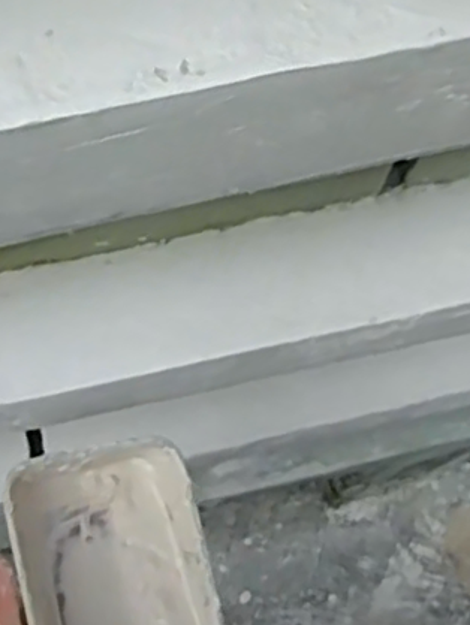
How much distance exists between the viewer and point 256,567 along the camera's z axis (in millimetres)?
1545

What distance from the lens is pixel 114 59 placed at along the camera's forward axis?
292mm

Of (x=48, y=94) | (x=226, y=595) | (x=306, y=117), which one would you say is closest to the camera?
(x=48, y=94)

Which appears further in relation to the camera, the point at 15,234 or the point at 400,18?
the point at 15,234

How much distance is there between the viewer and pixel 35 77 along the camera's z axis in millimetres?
290

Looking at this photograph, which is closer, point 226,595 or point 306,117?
point 306,117

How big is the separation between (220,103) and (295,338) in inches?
11.16

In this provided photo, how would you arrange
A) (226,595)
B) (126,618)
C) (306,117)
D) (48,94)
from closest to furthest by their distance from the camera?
(48,94)
(306,117)
(126,618)
(226,595)

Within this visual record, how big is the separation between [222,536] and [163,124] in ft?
4.36

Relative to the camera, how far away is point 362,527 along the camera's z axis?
159.0 cm

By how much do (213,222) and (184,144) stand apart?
0.853 ft

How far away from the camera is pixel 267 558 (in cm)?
155.0

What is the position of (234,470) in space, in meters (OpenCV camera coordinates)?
(-0.001, 0.198, 1.091)

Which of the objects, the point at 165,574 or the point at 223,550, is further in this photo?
the point at 223,550

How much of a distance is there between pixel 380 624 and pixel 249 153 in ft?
4.48

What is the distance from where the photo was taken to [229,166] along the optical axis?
1.128 feet

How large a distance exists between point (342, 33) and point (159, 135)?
69mm

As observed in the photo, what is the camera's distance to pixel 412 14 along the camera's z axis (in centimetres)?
30.4

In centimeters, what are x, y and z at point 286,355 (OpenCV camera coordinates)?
(3.4, 2.8, 57.7)

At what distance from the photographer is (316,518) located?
1.59m

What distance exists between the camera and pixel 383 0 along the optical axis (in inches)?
12.03

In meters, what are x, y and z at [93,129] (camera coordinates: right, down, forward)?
(-0.046, -0.060, 0.293)

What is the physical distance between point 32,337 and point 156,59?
0.30m
